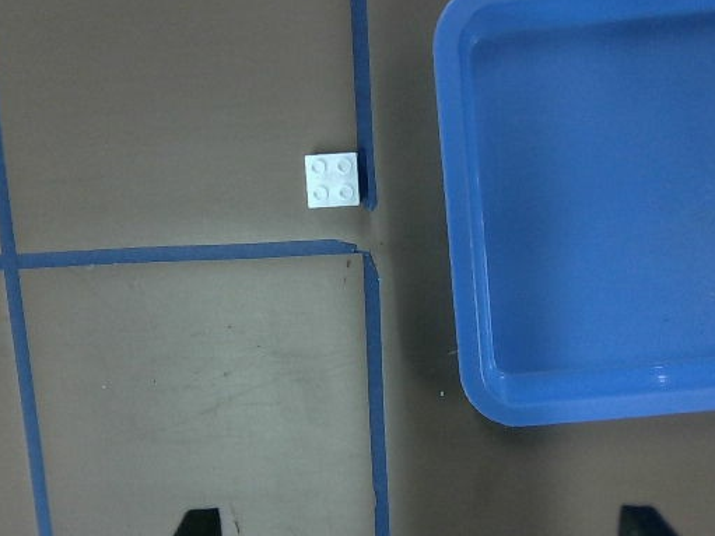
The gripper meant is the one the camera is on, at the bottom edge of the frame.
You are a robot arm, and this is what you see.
**How far left or right should I steer the arm to line up with the rectangular blue plastic tray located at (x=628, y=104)?**
right by 14.4 cm

**Teleop check — nudging the hand 48 cm forward, would it still be short of the rectangular blue plastic tray?**
no

